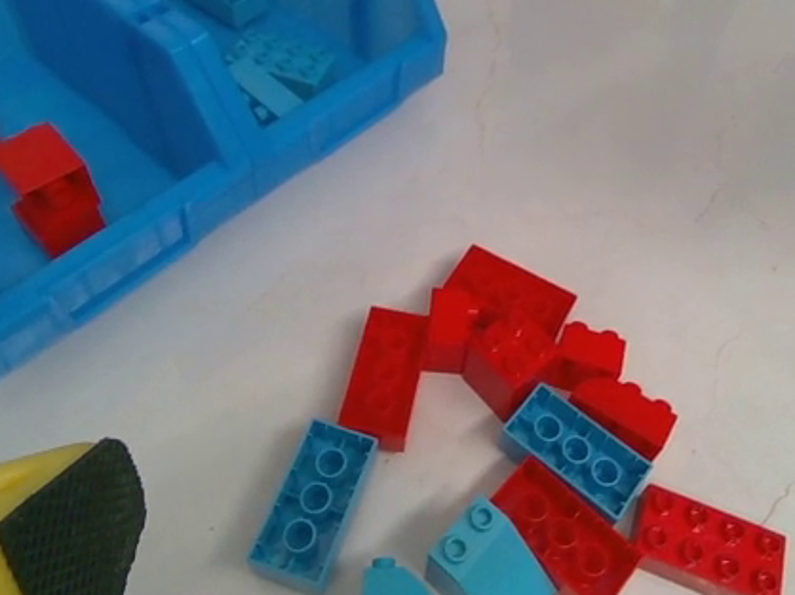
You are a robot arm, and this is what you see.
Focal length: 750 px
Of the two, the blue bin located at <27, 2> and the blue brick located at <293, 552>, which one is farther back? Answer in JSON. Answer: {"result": "blue bin"}
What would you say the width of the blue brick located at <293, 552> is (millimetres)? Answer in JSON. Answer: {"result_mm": 33}
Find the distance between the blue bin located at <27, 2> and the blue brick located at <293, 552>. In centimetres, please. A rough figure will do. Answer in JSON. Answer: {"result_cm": 36}
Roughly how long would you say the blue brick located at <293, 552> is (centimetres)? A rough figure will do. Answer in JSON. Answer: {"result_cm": 7}
